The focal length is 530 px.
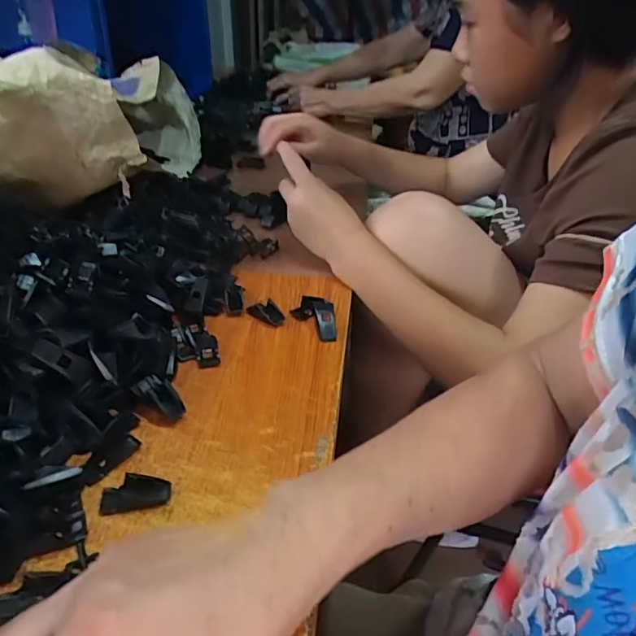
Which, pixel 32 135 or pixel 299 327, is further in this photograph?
pixel 32 135

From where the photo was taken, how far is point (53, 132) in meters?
0.623

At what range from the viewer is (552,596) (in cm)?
21.9

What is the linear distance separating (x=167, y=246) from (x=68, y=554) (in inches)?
14.51

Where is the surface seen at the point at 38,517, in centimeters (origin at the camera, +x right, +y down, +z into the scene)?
(-16.1, 11.5, 30.4)

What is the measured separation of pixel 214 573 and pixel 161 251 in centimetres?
44.1

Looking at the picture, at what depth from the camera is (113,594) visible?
195 mm

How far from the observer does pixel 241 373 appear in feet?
1.449

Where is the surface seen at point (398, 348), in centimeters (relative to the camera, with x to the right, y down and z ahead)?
(9.0, 3.4, 59.4)

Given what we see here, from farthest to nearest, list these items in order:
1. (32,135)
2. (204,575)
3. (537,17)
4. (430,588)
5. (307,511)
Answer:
(32,135) → (537,17) → (430,588) → (307,511) → (204,575)

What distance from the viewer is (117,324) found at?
16.64 inches

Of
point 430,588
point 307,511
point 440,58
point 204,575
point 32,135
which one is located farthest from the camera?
point 440,58

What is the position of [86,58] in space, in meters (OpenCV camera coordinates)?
(-0.436, -0.488, 0.994)

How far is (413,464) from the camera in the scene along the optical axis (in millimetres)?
267

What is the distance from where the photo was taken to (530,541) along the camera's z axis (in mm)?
261

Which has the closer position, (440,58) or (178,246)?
(178,246)

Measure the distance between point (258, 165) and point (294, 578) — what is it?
0.855 m

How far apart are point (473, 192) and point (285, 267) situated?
1.466 feet

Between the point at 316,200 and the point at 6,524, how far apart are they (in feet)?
1.364

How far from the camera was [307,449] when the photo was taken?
37.2 cm

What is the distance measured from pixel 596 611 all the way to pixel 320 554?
104mm

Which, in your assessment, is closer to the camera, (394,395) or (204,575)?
(204,575)

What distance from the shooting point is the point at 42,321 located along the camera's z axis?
416 mm
